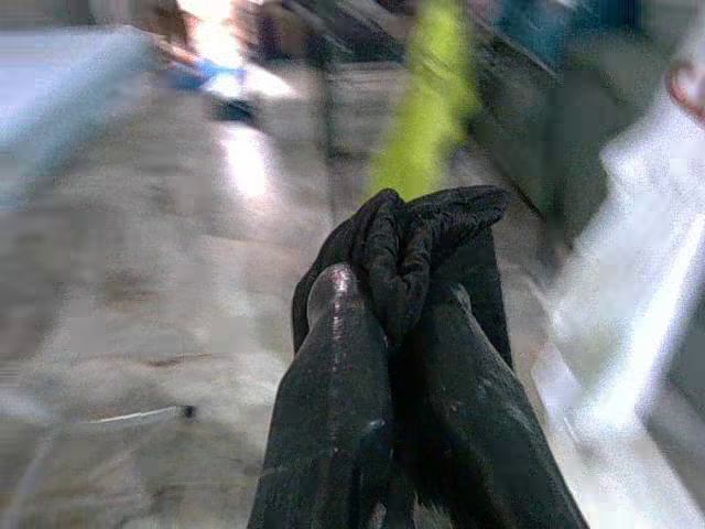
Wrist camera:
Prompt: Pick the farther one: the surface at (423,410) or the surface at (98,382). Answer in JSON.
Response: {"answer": "surface at (98,382)"}

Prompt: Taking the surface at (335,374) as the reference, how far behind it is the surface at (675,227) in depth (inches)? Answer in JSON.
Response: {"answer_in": 19.6}

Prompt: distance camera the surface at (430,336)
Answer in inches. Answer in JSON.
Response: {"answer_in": 2.6}

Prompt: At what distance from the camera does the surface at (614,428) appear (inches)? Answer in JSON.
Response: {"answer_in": 28.9}

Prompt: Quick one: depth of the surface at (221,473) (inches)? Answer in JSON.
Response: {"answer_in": 32.9}

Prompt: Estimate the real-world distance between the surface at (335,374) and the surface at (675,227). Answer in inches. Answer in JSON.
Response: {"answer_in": 25.5}

